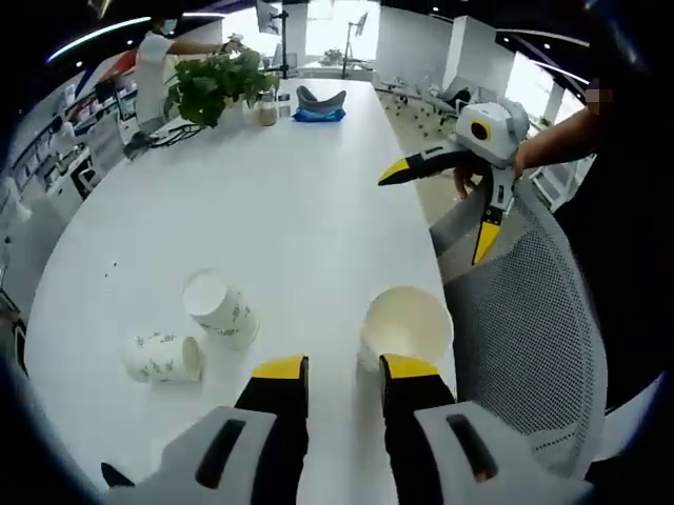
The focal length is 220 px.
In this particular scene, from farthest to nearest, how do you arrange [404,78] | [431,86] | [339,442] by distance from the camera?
[404,78] > [431,86] > [339,442]

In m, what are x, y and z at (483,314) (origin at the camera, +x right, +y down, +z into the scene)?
(0.208, 0.091, 0.269)

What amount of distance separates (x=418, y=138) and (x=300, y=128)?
266.4 cm

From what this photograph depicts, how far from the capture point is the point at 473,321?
0.922 ft

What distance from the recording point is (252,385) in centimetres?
7.8

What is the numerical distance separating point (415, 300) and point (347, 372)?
0.120m

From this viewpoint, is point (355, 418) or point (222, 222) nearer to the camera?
point (355, 418)

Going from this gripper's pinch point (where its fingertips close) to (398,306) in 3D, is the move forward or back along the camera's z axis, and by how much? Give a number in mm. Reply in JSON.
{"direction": "forward", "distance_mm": 56}

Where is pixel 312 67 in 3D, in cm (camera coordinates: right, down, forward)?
(-44.1, -278.6, 249.7)

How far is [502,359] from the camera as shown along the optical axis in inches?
8.41

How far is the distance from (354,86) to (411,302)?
1576mm

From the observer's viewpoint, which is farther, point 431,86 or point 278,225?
point 431,86

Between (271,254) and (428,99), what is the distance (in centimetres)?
387.4

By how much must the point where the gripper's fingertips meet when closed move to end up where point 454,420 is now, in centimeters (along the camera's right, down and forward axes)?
(3.6, -0.1, -7.9)

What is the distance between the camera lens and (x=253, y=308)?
26.5cm

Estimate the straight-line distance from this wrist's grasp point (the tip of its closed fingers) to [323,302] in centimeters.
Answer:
15.7

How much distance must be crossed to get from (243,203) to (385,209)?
0.877ft

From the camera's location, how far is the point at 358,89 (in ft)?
3.723

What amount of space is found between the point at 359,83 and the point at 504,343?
179.0 centimetres

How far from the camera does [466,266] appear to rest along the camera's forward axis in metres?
0.326

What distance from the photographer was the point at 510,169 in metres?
0.205

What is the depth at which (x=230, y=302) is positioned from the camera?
18.9cm

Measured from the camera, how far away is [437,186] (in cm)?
206.6

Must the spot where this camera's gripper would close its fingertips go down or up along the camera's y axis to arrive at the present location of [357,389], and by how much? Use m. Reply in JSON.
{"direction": "down", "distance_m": 0.102}

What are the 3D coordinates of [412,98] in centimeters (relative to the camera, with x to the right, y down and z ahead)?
(125.4, -272.2, 311.8)

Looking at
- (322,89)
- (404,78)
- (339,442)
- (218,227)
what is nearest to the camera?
(339,442)

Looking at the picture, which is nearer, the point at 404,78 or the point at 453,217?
the point at 453,217
